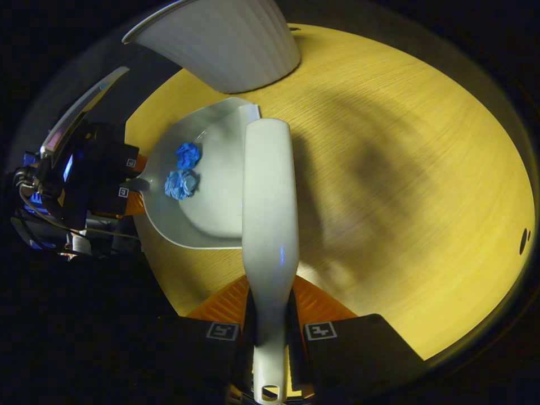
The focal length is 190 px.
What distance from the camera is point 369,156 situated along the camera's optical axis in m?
0.158

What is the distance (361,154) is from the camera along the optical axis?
0.161 m

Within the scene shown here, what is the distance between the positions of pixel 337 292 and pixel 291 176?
0.150m

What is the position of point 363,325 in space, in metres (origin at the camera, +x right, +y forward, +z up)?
(0.045, 0.058, -0.066)

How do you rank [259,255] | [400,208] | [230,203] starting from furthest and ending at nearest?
[230,203] > [400,208] > [259,255]

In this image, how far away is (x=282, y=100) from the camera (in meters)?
0.191

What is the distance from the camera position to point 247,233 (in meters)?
0.102

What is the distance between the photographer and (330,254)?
0.170 metres

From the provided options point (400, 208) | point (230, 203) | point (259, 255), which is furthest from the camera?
point (230, 203)

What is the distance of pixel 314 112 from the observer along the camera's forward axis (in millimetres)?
178

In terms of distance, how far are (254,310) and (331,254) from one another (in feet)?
0.354

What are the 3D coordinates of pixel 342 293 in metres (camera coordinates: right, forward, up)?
(0.079, 0.161, -0.111)

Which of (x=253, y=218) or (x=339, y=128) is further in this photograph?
(x=339, y=128)

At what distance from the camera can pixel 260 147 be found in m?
0.113

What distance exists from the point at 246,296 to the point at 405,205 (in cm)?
17.0

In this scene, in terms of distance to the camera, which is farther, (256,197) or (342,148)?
(342,148)

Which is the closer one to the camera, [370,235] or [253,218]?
[253,218]

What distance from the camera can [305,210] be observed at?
18.0 cm

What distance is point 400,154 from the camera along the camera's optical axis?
145 millimetres

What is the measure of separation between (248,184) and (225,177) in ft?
0.384

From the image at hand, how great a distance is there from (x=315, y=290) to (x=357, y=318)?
44 mm

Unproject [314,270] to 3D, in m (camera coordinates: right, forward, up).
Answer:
(0.047, 0.174, -0.081)

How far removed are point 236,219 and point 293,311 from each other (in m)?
0.142
